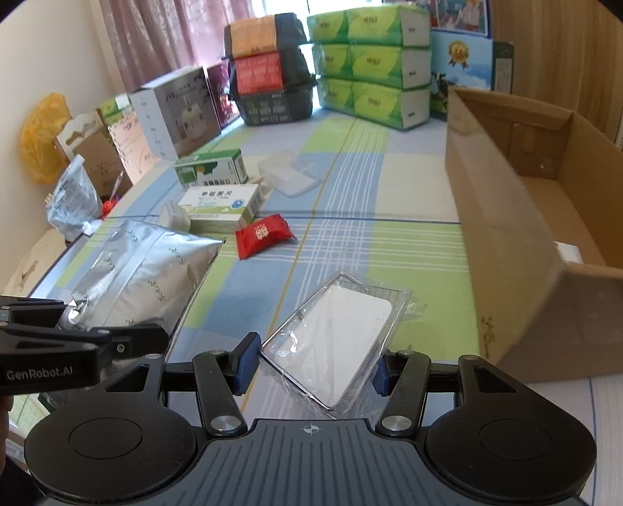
Is the red sachet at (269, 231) over 2cm across? yes
Compared to the cardboard box at (174, 108), is the red sachet down or up on screen? down
In terms of distance from the camera, is the red sachet closer or farther than the cardboard box at (174, 108)? closer
Determine if the red sachet sits right or left of the cardboard box at (174, 108) in the picture. right
